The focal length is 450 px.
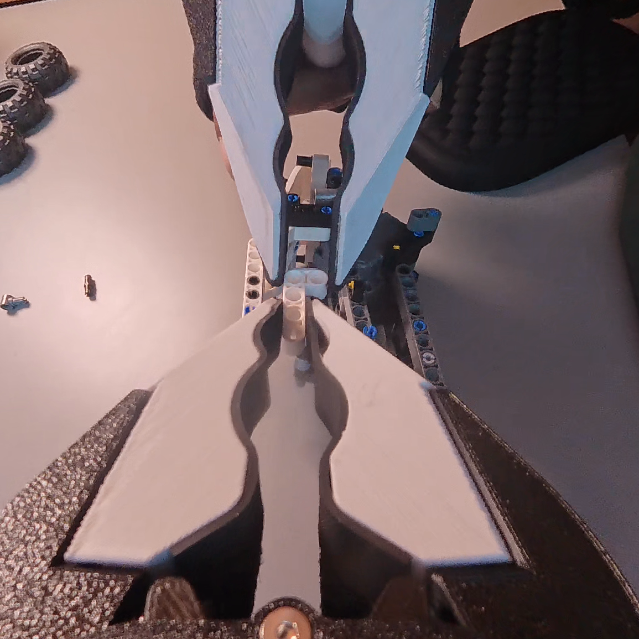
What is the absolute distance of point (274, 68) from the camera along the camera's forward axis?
0.475ft

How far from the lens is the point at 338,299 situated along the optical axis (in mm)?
211

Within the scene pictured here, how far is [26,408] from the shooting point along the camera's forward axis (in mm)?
248

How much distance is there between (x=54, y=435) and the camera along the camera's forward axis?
237 mm

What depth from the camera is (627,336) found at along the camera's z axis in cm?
23.3

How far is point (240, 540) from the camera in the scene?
70 millimetres

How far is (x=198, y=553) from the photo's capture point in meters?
0.062

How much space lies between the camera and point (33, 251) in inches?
12.59

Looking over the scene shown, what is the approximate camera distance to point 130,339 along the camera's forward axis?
0.875 feet
